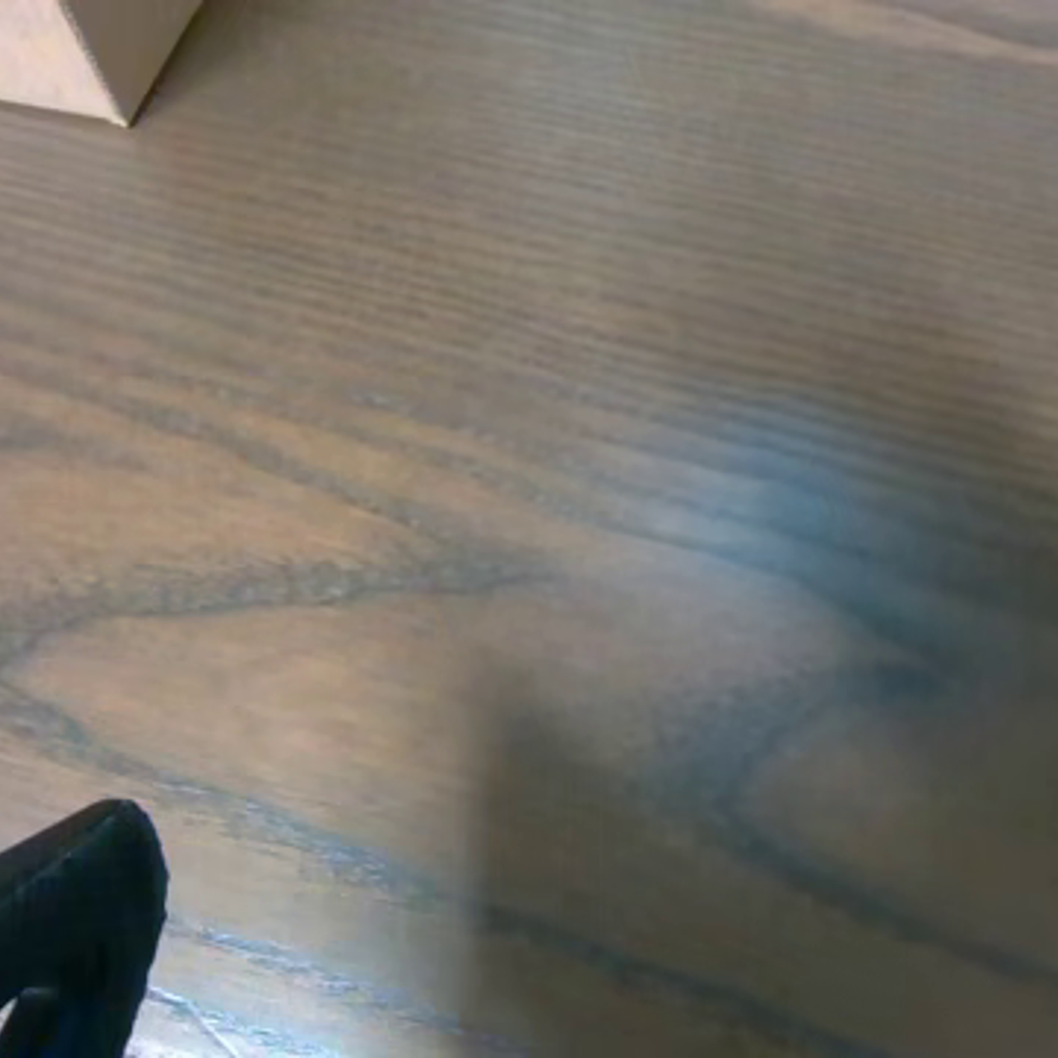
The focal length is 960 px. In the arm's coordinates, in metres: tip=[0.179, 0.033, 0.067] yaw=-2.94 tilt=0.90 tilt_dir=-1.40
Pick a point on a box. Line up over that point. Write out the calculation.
Box: pixel (39, 54)
Going straight down, the gripper lands at: (593, 930)
Offset right in the image ≈ -0.134 m
Offset up in the image ≈ 0.185 m
Image right, in the arm's axes = (cos(yaw), sin(yaw)) = (cos(-2.94), sin(-2.94)) = (-0.980, -0.200)
Image up, in the arm's axes = (-sin(yaw), cos(yaw)) = (0.200, -0.980)
Move = offset right × image right + offset up × image up = -0.134 × (-0.980, -0.200) + 0.185 × (0.200, -0.980) = (0.168, -0.154) m
New position = tip + move = (0.179, 0.033) + (0.168, -0.154) = (0.347, -0.121) m
Distance to move = √(0.168² + (-0.154)²) = 0.228 m
Already lined up (within 0.02 m)? 0.228 ≥ 0.02, so no
